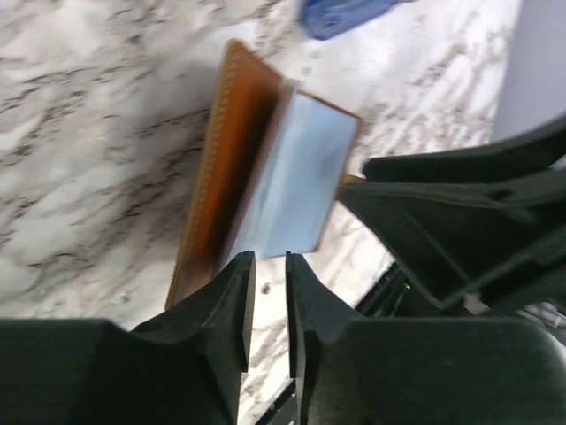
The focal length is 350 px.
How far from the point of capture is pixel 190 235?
12.7 centimetres

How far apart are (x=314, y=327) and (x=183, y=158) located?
11.3cm

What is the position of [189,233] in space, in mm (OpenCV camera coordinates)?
(-35, 6, 126)

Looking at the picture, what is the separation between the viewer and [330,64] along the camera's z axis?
0.208 meters

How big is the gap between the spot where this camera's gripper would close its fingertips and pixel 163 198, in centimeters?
5.8

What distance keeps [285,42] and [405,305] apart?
36.4 centimetres

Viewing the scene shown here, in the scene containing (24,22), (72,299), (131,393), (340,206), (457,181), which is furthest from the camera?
(340,206)

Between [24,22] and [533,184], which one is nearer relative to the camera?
[24,22]

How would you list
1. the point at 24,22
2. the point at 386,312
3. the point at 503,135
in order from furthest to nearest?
the point at 503,135, the point at 386,312, the point at 24,22

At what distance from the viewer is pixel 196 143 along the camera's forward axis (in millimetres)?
162

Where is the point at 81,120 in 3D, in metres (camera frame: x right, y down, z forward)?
(-0.073, -0.034, 0.123)

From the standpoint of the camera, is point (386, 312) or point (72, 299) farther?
point (386, 312)

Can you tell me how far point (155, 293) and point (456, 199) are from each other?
15.3 centimetres

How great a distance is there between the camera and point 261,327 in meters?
0.261

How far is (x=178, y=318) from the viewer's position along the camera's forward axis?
0.080m

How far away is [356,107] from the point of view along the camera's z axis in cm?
24.5

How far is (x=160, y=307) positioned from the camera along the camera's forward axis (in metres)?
0.182

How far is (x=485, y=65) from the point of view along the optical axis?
0.405 metres

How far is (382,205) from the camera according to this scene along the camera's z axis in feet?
0.604

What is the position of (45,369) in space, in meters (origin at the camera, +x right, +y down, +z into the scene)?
(-0.022, 0.014, 0.031)

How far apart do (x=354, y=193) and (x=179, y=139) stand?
94mm

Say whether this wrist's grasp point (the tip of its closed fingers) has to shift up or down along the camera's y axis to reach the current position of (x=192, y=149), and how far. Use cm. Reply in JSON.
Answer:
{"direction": "up", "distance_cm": 5.0}

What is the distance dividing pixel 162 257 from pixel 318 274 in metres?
0.156

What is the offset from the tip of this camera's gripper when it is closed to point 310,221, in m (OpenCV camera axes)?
(0.023, -0.016, 0.082)

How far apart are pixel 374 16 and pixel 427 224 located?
0.122 metres

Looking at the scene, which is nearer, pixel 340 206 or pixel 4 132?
pixel 4 132

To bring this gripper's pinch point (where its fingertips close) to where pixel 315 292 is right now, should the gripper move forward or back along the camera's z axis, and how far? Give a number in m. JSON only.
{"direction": "back", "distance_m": 0.050}
